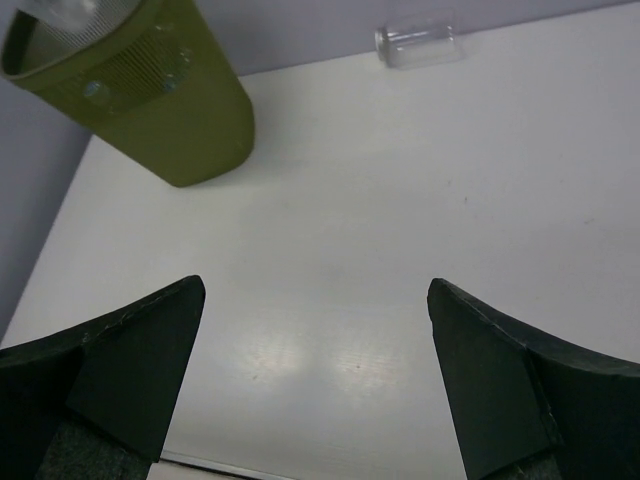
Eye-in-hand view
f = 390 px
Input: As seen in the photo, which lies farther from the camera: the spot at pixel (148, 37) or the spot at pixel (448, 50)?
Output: The spot at pixel (448, 50).
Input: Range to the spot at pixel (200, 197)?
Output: 706 mm.
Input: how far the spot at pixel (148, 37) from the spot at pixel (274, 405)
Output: 486 mm.
